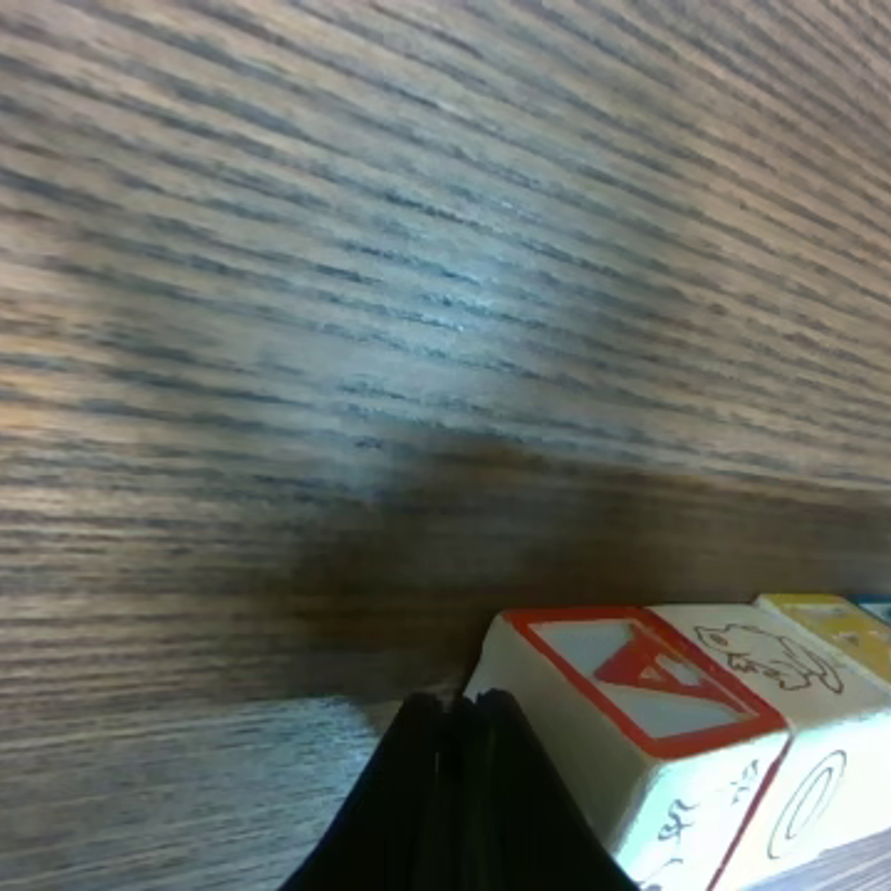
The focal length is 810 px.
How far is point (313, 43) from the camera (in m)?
0.067
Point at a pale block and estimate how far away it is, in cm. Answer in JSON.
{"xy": [664, 738], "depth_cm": 9.1}
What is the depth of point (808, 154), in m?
0.105
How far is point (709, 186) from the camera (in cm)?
9.7
